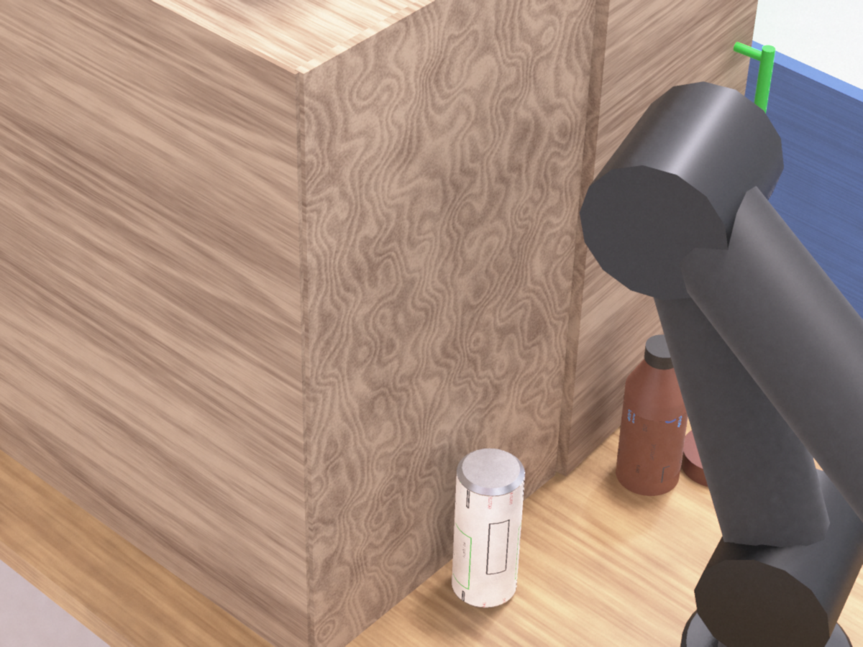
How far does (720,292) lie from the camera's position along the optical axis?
1.288 m

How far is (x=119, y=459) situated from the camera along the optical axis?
1.622 m

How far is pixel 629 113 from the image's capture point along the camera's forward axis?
1.553 meters

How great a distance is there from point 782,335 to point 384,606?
490mm

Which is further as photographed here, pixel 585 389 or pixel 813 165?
pixel 813 165

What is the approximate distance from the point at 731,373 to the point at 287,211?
323 mm

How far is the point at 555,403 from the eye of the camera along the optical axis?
1.693 meters

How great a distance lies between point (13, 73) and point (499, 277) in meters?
0.388

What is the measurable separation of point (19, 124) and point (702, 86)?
501 millimetres

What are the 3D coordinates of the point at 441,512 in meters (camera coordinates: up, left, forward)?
(-0.152, -0.008, 1.621)

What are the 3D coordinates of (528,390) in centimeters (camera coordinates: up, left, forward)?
(-5.5, -8.0, 164.5)

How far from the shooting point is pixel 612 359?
1.724 m

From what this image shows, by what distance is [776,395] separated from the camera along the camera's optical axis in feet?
4.185

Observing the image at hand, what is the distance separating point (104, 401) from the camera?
5.222 ft

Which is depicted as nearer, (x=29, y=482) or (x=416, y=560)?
(x=416, y=560)

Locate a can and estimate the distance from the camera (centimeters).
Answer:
[487,527], 156.8 centimeters

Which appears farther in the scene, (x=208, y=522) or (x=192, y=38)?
(x=208, y=522)

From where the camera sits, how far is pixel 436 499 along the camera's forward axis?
5.269ft
